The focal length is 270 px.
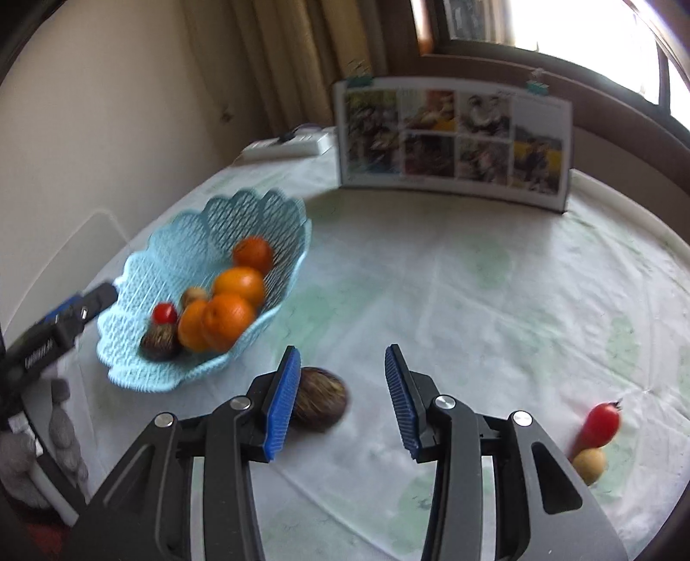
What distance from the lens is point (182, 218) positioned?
0.252 metres

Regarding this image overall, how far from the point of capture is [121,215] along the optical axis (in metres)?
0.535

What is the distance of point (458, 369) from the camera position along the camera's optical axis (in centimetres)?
15.0

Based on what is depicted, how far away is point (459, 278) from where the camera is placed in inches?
7.80

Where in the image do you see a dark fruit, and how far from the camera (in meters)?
(319, 404), 0.133 meters

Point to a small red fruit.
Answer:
[600, 425]

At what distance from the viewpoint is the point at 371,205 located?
0.946 ft

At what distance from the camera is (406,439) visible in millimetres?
72

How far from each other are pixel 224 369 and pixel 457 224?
248mm

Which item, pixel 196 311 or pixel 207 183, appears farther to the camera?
pixel 207 183

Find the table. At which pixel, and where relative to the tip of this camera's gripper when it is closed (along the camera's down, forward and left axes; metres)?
(475, 302), offset (-0.022, 0.051, -0.097)

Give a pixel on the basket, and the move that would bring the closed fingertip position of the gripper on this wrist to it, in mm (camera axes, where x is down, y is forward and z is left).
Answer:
(130, 367), offset (28, 19, 166)

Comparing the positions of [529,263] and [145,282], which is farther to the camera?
[145,282]

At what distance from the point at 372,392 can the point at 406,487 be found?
0.063 meters

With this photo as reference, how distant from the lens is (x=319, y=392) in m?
0.136

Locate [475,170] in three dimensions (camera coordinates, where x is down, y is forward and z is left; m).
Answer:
(-0.129, 0.254, -0.151)

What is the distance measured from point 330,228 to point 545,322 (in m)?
0.219

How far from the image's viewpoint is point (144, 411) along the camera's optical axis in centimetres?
15.7

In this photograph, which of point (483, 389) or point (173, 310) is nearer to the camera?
point (483, 389)

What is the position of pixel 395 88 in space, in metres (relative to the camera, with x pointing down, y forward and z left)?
(-0.221, 0.236, -0.059)

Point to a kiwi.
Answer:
(161, 343)

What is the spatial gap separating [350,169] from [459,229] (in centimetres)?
15.5

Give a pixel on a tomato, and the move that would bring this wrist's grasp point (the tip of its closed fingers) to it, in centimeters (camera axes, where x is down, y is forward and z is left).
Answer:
(164, 313), offset (-1.0, 7.0, 16.2)
